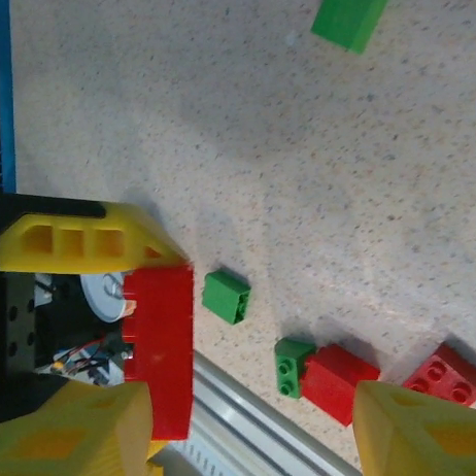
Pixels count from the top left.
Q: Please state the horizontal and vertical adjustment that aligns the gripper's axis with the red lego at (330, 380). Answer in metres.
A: 0.053 m right; 0.121 m down
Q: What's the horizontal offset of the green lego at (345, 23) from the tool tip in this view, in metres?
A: 0.055 m right
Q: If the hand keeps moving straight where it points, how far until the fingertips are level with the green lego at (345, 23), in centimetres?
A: 19.6 cm
